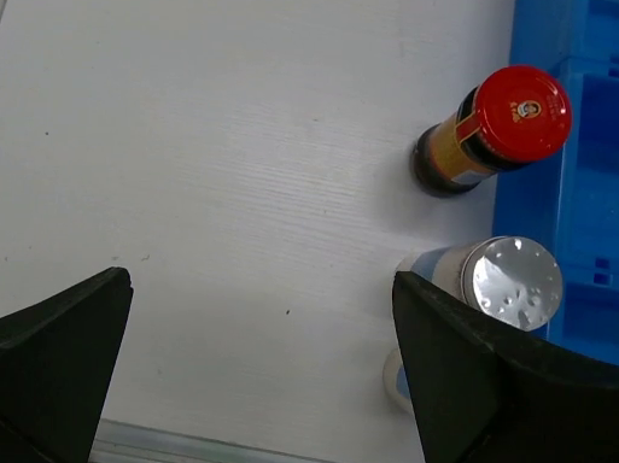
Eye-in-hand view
Estimate how far from the lens point (91, 175) is. Answer in millimeters.
It's about 408 millimetres away.
Compute the depth of point (228, 103) in camera coordinates. Answer in millimeters.
About 431 millimetres from the camera.
Give an estimate of the distance between point (451, 101) and point (91, 175). Answer in millimeters.
About 341 millimetres apart.
Could you estimate how far point (81, 136) is from the camera in millimeters?
411 millimetres, roughly.
Tell me if point (156, 382) is beyond 600 millimetres from the camera. Write 1 for yes and 0 for no.
0
